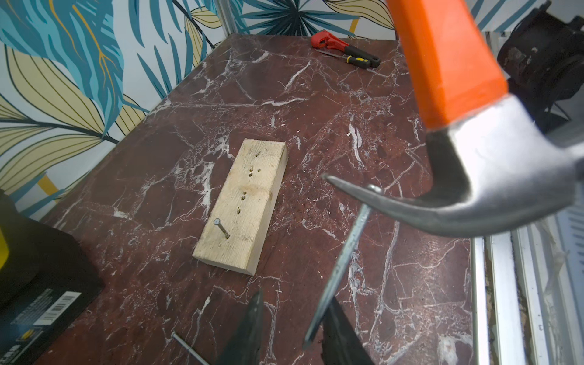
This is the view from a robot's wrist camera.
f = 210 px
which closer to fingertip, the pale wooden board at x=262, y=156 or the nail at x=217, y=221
the nail
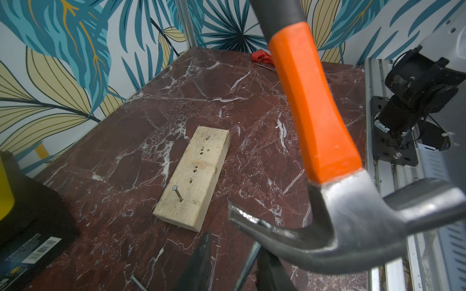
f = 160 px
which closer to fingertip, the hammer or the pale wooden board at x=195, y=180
the hammer
